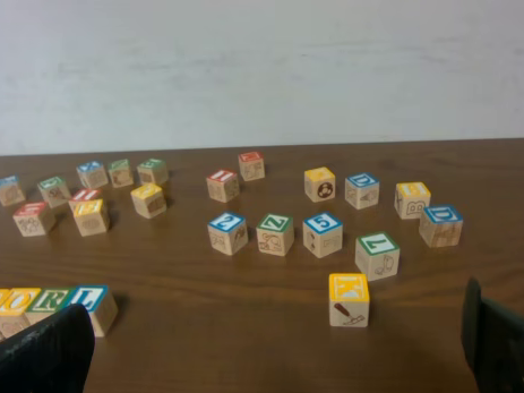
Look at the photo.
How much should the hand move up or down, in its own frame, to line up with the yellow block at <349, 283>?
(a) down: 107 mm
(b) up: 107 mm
(a)
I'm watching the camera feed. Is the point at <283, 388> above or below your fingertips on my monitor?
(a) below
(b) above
(a)
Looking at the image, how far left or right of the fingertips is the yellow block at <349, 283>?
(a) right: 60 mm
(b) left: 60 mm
(a)
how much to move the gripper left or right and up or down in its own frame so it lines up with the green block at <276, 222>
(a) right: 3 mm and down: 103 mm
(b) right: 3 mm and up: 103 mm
(a)
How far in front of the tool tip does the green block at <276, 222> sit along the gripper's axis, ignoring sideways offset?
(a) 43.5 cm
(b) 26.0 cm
(b)
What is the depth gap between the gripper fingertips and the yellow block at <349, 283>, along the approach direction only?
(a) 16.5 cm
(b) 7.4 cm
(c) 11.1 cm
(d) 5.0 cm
(a)
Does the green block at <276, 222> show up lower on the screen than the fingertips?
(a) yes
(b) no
(b)
